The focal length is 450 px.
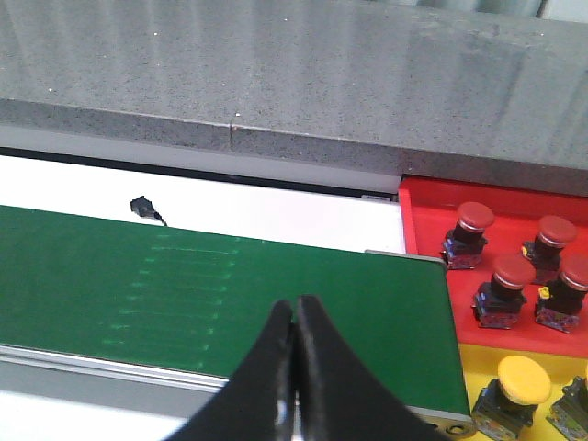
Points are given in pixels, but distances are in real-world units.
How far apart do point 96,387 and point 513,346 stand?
36.1 centimetres

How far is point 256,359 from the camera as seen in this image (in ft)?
0.27

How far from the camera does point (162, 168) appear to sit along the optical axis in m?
0.63

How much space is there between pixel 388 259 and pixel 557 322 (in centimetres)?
19.4

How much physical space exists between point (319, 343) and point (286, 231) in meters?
0.47

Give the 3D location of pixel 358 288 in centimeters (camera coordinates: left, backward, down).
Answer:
(-6.1, -40.6, 7.1)

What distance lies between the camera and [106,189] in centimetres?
59.6

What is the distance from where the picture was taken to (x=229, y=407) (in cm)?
6.8

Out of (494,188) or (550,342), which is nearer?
(550,342)

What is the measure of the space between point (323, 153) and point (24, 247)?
337mm

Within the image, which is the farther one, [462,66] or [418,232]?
[462,66]

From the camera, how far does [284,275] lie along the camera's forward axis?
41.2 centimetres

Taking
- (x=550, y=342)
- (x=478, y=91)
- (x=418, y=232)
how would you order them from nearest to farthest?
1. (x=550, y=342)
2. (x=418, y=232)
3. (x=478, y=91)

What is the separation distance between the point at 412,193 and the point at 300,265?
24.0 cm

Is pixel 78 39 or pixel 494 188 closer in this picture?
pixel 494 188

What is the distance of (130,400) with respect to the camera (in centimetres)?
36.6

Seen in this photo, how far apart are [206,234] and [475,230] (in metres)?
0.28

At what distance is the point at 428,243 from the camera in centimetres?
55.5

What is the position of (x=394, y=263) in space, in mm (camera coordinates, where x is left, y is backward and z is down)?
(-99, -433, 51)

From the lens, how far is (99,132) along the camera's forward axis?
0.58 metres

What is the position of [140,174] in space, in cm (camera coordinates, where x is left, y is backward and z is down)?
(20.8, -62.6, -5.0)

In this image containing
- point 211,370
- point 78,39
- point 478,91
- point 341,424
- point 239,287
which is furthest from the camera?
point 78,39

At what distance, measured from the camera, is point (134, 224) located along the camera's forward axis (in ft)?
1.47
